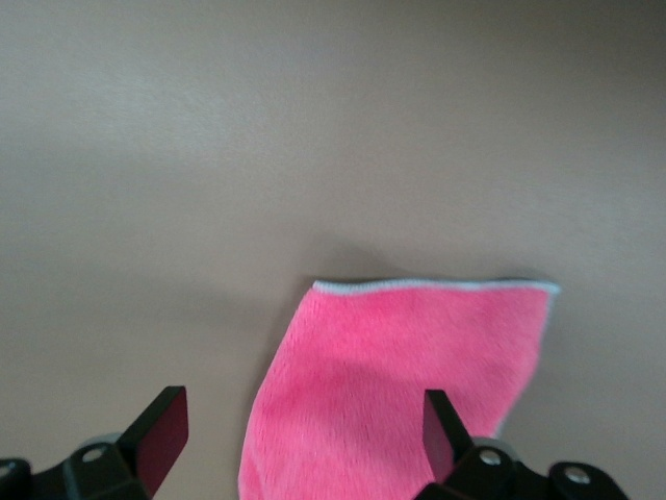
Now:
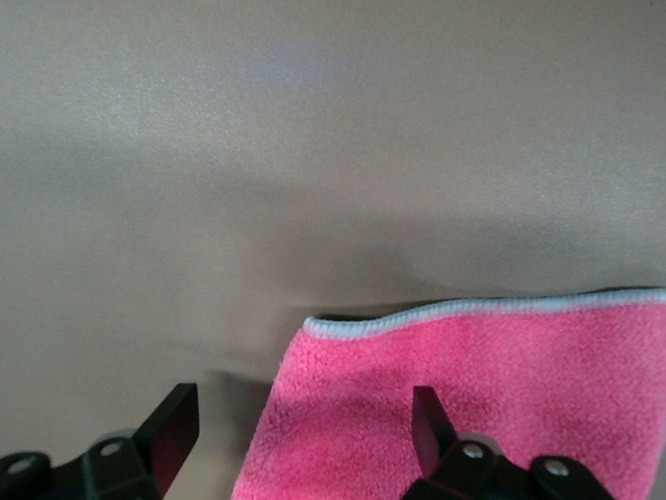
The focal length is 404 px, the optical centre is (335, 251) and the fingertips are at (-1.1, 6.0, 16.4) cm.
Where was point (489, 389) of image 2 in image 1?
[425, 334]
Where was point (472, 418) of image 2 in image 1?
[413, 352]
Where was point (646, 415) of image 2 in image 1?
[517, 354]
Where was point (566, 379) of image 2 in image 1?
[473, 332]
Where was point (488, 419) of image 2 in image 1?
[423, 352]
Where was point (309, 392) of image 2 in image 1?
[313, 328]
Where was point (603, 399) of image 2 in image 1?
[493, 344]
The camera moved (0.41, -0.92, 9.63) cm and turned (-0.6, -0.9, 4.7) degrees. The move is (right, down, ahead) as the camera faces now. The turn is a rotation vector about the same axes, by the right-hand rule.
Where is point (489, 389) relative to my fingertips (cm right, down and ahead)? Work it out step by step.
Same point in image 1: (425, 334)
Lens distortion: small
With the camera's turn undone = (425, 334) rotated by (0.6, 0.9, -4.7) degrees = (438, 322)
Disparity in y = 322 - 389 = -67 px
Pixels from centre = 322 - 251 = 71 px
Depth = (focal length * move down - pixels from centre * move ahead) / disparity = (404 * (-0.92) - 71 * 9.63) / (-67) = (-371.68 - 683.73) / (-67) = -1055.41 / (-67) = 15.8 cm
Right of the camera = (x - centre x) * depth / focal length = (489 - 335) * 15.8 / 404 = 6.0 cm
Down from the camera = (y - centre y) * depth / focal length = (389 - 251) * 15.8 / 404 = 5.4 cm
Offset = (right, down, depth) - fingertips = (6.0, 5.4, 15.8) - (-1.1, 6.0, 16.4) = (7.1, -0.6, -0.6) cm
Is that point where the fingertips would close? no
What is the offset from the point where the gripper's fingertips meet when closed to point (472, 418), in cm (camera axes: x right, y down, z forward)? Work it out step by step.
Same point in image 1: (413, 352)
Lens distortion: small
With the camera's turn undone = (413, 352) rotated by (0.6, 0.9, -4.7) degrees = (427, 341)
Disparity in y = 341 - 418 = -77 px
Pixels from centre = 341 - 251 = 90 px
Depth = (focal length * move down - pixels from centre * move ahead) / disparity = (404 * (-0.92) - 90 * 9.63) / (-77) = (-371.68 - 866.7) / (-77) = -1238.38 / (-77) = 16.1 cm
Right of the camera = (x - centre x) * depth / focal length = (472 - 335) * 16.1 / 404 = 5.5 cm
Down from the camera = (y - centre y) * depth / focal length = (418 - 251) * 16.1 / 404 = 6.7 cm
Offset = (right, down, depth) - fingertips = (5.5, 6.7, 16.1) - (-1.1, 6.0, 16.4) = (6.6, 0.7, -0.3) cm
Is that point where the fingertips would close? no
